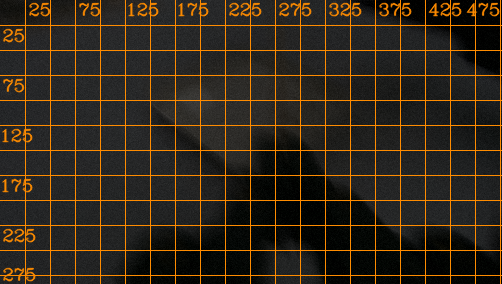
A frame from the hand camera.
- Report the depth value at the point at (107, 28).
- 13.4 inches
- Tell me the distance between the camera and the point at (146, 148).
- 8.0 inches
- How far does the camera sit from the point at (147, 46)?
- 12.5 inches
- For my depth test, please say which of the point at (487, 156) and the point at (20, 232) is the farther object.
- The point at (487, 156)
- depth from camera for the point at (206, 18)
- 15.6 inches
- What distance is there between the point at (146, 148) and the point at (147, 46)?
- 6.9 inches
